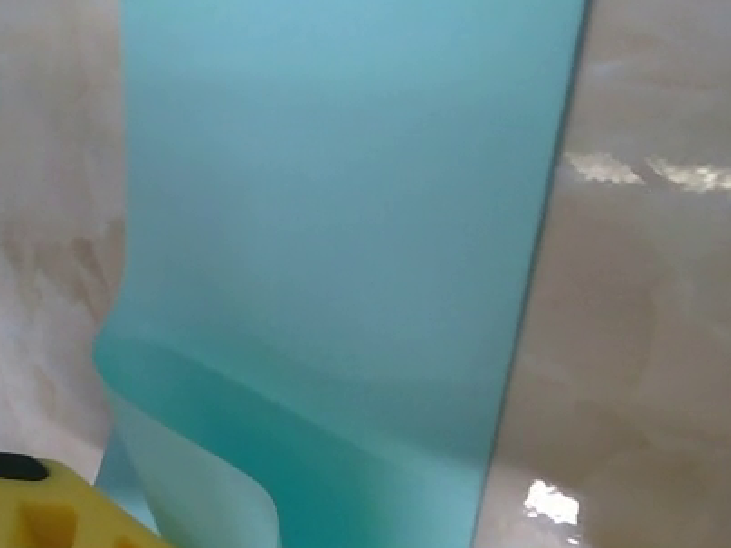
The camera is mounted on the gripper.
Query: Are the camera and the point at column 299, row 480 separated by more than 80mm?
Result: Yes
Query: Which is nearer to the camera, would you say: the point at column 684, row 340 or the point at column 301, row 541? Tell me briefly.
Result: the point at column 684, row 340
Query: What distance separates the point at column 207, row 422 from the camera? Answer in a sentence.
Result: That's 149mm.
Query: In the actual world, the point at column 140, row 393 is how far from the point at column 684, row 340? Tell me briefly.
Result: Roughly 121mm.
